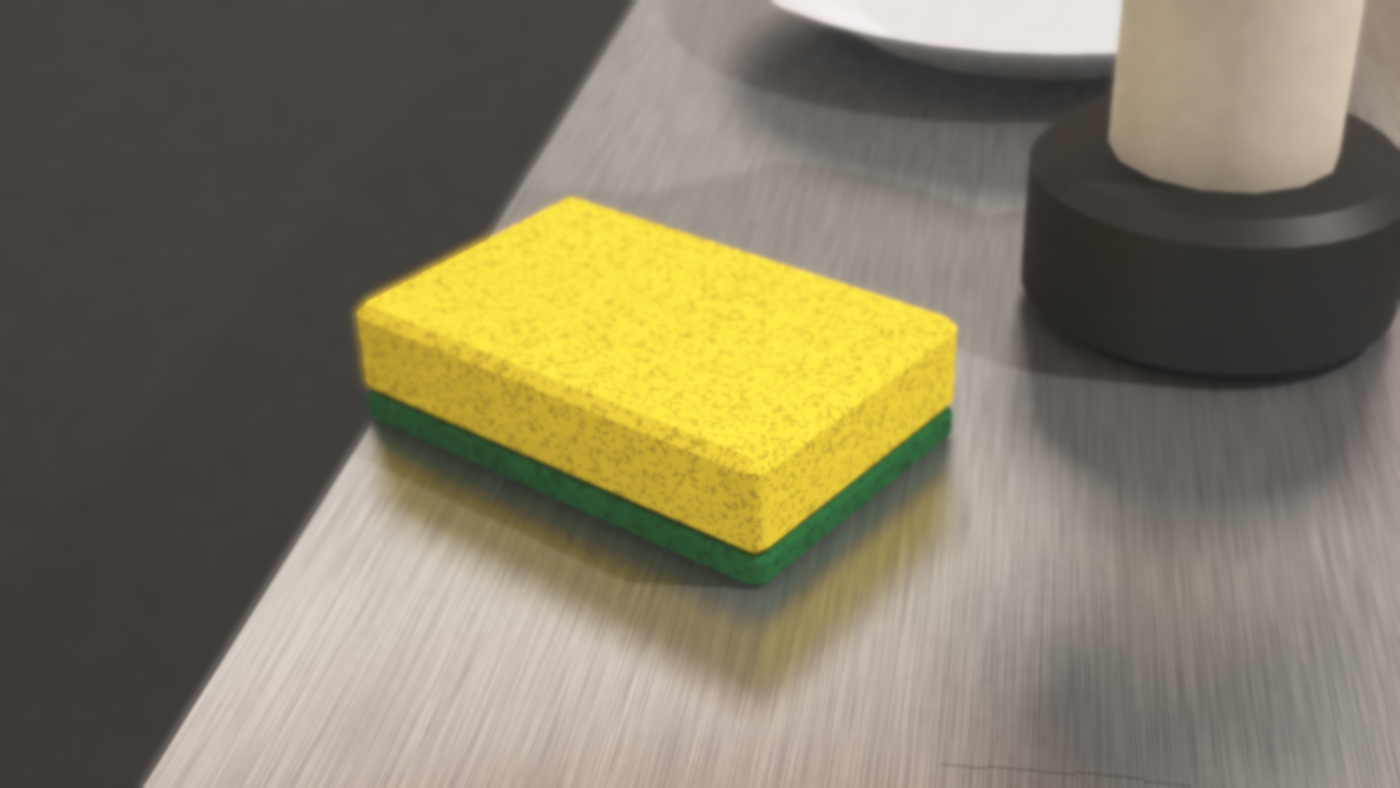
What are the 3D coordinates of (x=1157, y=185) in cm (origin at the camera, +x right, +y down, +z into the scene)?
(8.9, -4.0, 35.0)

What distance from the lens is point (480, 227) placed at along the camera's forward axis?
2181mm

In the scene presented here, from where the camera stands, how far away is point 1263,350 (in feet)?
1.133

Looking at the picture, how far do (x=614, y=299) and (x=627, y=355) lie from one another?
0.071 feet

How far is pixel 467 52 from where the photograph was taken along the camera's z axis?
2.710 m

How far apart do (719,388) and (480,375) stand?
45mm

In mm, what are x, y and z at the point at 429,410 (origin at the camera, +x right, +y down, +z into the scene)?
(-50, 3, 336)

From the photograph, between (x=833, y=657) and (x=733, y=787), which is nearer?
(x=733, y=787)

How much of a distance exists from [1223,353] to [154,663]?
128.0 cm

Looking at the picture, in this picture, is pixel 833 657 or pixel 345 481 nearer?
pixel 833 657

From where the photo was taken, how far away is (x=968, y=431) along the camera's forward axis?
1.117 feet

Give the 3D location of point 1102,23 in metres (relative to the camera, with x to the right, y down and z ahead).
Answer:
(0.116, -0.107, 0.521)

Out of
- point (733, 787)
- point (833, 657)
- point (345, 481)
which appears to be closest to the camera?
point (733, 787)

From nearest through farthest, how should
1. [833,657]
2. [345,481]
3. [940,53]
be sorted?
[833,657] → [345,481] → [940,53]

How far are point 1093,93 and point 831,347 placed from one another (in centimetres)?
20.0

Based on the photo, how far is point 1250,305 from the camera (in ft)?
1.117

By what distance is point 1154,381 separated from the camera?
355 mm

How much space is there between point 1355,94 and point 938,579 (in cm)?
25.0

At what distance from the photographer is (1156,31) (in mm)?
341

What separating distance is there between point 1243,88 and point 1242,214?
23mm

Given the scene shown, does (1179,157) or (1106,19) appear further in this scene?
(1106,19)

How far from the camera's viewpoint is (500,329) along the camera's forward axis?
1.077 ft

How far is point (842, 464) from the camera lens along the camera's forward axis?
0.308 m
